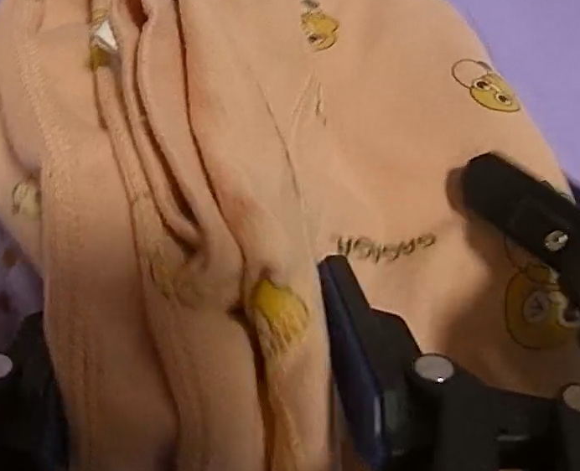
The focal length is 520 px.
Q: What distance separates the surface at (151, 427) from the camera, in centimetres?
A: It's roughly 8.5cm from the lens.
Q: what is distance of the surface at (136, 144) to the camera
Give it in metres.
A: Maybe 0.097m.
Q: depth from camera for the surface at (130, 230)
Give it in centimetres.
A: About 9.4cm from the camera.
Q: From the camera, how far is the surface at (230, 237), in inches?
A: It's 3.6in away.
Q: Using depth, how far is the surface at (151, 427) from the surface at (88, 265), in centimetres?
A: Roughly 3.2cm.
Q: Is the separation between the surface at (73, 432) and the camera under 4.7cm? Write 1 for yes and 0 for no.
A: 0
